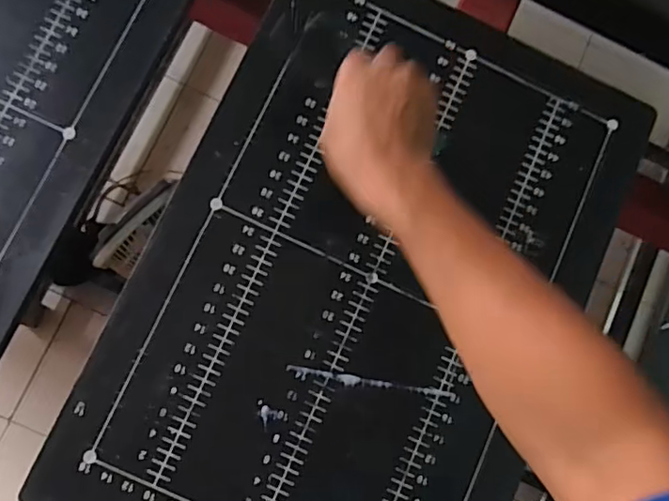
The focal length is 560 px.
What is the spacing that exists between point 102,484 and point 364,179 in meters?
0.331

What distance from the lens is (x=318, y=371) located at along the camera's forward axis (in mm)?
501

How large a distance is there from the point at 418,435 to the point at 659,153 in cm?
41.0

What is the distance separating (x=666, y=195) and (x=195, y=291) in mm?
502

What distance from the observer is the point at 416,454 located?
0.498m

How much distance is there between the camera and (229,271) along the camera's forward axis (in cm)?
51.0

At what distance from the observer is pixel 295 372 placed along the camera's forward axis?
49.7 cm

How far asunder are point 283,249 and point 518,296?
242 mm

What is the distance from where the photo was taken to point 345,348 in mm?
511

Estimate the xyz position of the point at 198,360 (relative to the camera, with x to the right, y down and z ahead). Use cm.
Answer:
(-12.2, 9.9, 48.4)

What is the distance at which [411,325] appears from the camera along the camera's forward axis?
0.524 metres

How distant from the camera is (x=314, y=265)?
52.6cm

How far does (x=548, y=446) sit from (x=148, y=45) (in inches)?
18.97

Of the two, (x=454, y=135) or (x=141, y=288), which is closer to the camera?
(x=141, y=288)

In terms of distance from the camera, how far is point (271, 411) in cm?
48.4

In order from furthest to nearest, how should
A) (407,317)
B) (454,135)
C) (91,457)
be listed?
(454,135) → (407,317) → (91,457)

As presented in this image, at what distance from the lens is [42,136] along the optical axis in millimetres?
512

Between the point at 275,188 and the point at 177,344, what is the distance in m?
0.172

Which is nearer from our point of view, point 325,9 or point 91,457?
point 91,457

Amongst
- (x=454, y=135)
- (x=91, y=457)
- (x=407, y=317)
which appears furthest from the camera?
(x=454, y=135)

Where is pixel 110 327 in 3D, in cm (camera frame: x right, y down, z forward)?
(-19.7, 6.9, 47.5)

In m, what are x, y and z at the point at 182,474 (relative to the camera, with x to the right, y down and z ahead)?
(-0.132, 0.195, 0.458)
